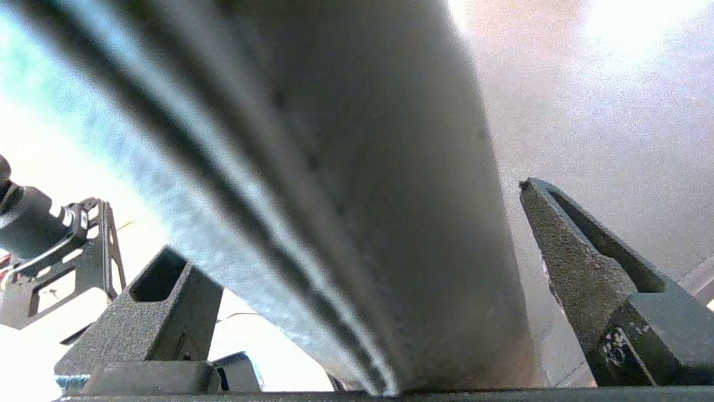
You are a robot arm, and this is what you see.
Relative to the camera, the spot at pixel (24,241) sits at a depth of 40.0 centimeters.
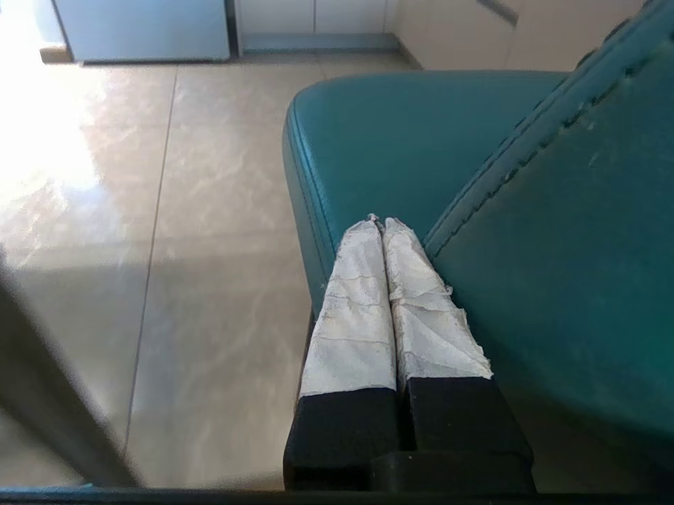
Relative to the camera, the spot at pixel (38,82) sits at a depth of 173.0 centimeters.
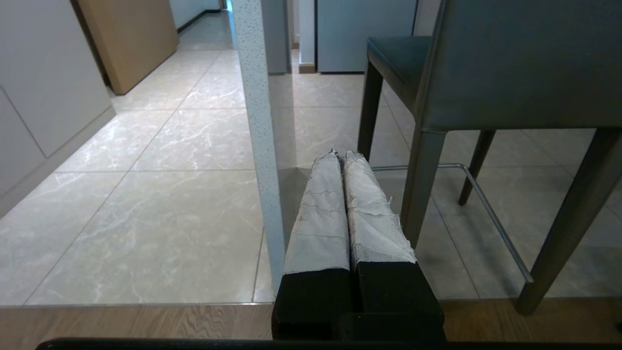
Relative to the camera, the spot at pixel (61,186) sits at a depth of 120.6 centimeters.
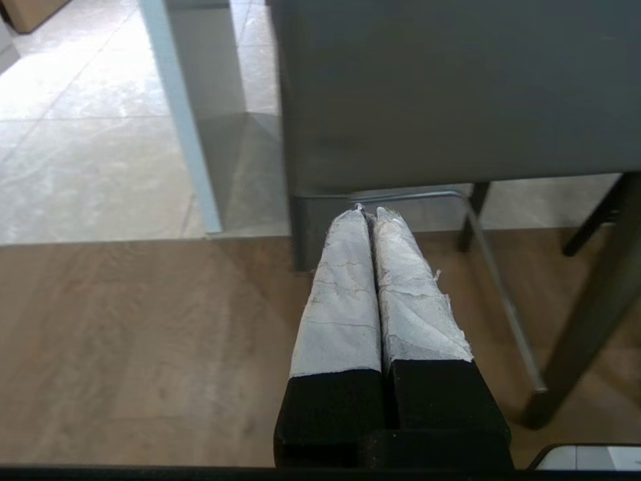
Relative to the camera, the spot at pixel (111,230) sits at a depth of 107.0 centimeters.
